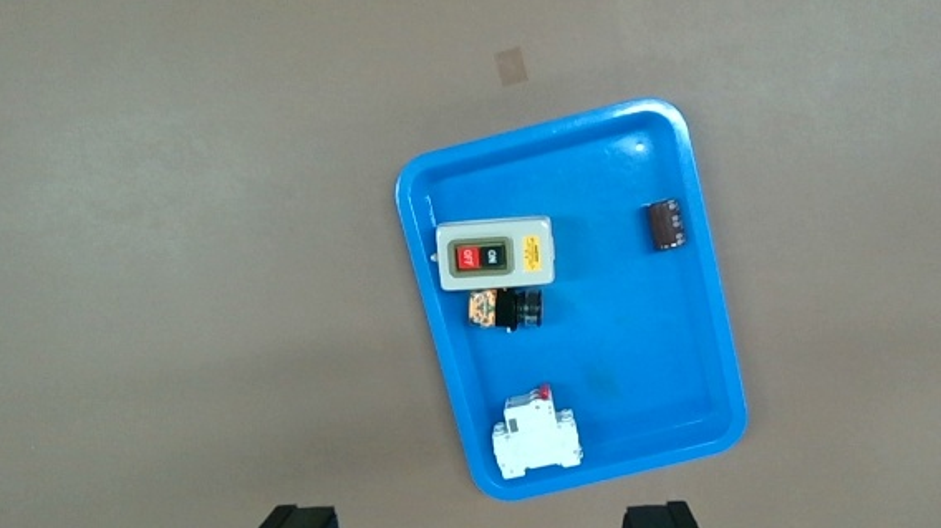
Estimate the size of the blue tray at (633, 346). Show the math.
Actual size: about 33.0 cm
Edges: (532, 125), (619, 475)
Size in pixels = sqrt((619 - 532)^2 + (475 - 125)^2) = 361 px
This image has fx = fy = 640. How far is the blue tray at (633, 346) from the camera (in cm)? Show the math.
Distance = focal length * actual size / size in pixels = 640 * 33.0 / 361 = 58.5 cm
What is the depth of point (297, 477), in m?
0.640
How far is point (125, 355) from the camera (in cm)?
62.4
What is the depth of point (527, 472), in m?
0.607
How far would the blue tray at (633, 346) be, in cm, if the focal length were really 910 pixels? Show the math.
Distance = focal length * actual size / size in pixels = 910 * 33.0 / 361 = 83.2 cm
